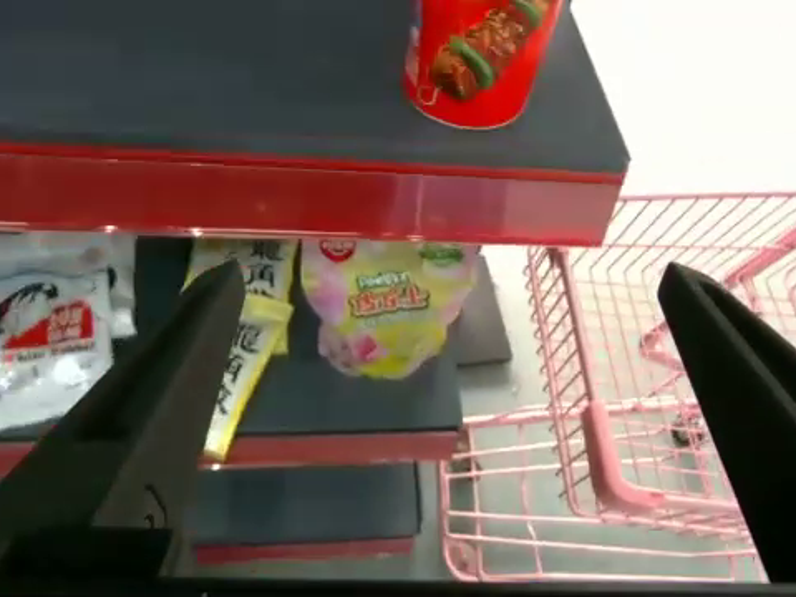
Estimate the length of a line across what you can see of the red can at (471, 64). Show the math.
Actual span ≈ 6.1 cm
Edges: (407, 64), (538, 64)
Span in pixels = 538 − 407 = 131 px
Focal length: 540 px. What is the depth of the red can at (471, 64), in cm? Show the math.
Distance from the camera = focal length × actual span ÷ span in pixels = 540 × 6.1 ÷ 131 = 25.1 cm
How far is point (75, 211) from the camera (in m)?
0.241
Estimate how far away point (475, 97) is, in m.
0.254
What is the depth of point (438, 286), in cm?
56.1
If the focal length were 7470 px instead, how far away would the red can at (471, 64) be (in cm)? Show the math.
Distance from the camera = focal length × actual span ÷ span in pixels = 7470 × 6.1 ÷ 131 = 347.8 cm
